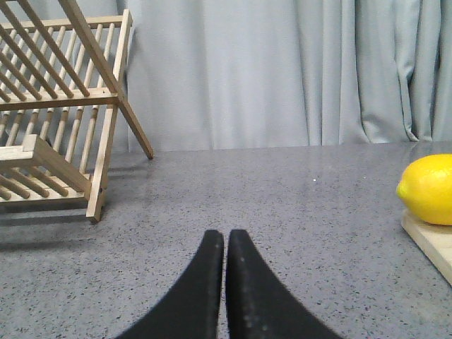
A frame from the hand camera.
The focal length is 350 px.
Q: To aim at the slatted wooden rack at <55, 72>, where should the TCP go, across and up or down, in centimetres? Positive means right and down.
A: [-21.3, -1.4]
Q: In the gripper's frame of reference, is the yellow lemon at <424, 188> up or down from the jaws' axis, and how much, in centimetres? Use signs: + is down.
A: 6.0
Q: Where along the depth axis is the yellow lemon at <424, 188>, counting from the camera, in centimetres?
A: 30.0
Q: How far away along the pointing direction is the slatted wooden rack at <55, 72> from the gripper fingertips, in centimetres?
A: 36.3
